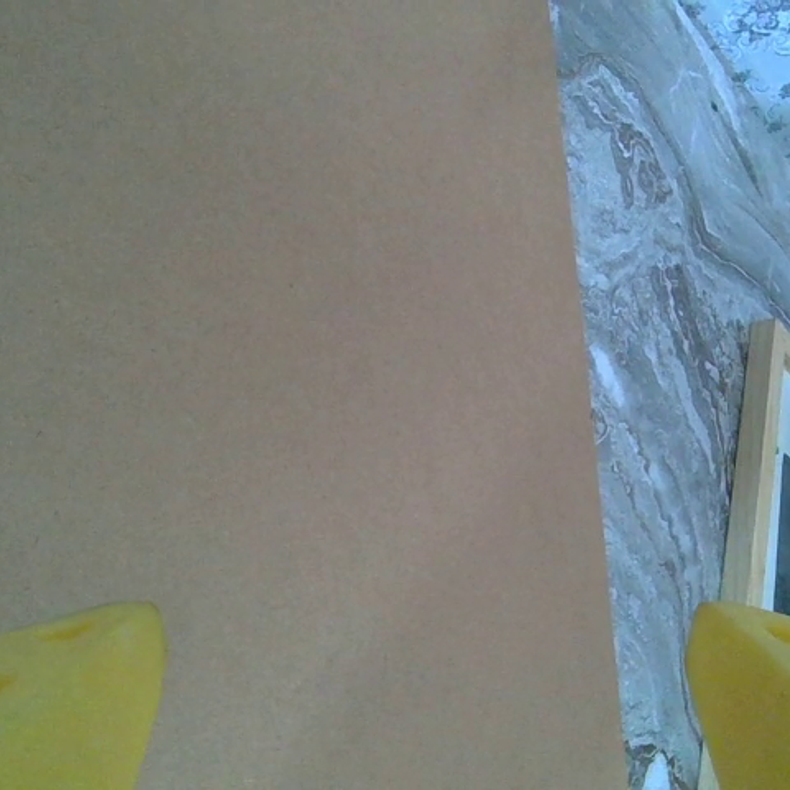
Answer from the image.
[request] Aligning with the brown board at (234, 336). Lateral correction? Vertical correction?
A: right 5.5 cm and up 0.7 cm B: left 5.5 cm and up 0.7 cm
[reply] B: left 5.5 cm and up 0.7 cm
[request] Give me the depth of the brown board at (234, 336).
A: 8.2 cm B: 18.5 cm C: 12.3 cm
[reply] B: 18.5 cm
